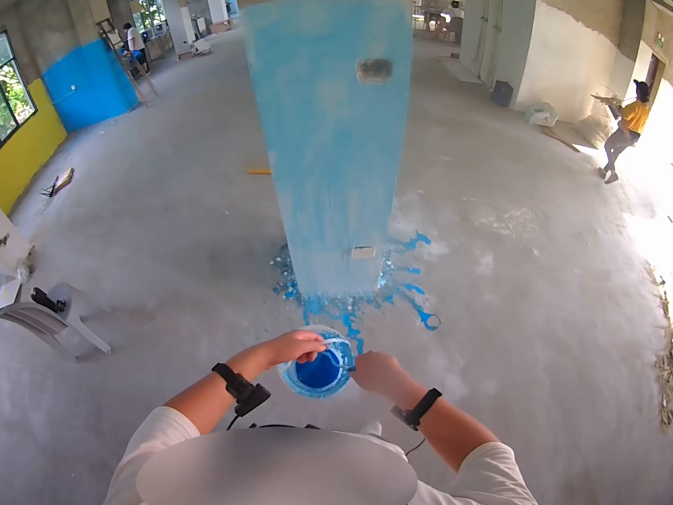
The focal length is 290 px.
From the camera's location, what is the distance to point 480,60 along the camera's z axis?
3.830 meters

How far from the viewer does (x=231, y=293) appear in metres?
1.847

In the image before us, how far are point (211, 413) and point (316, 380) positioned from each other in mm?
379

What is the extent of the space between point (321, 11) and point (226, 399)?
3.009 feet

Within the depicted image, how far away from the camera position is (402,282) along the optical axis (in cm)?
186.4

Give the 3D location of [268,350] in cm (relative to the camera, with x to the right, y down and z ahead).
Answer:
(-11.5, 16.8, 47.5)

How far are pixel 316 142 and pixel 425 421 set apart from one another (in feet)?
2.834

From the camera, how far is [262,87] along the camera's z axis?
76.8cm

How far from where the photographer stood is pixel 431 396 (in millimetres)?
451

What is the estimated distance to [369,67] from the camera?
2.439ft

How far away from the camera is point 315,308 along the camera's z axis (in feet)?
5.806

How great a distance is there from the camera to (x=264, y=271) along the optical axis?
1.919 metres

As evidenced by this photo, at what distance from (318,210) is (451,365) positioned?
3.839 feet

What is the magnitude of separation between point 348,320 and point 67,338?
1904 mm

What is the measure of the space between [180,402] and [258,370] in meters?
0.144

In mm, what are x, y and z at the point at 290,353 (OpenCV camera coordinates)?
(-78, 176, 485)

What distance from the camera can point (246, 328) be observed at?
170.3 cm

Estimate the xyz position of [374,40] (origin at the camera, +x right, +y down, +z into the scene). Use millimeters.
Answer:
(120, -594, 668)
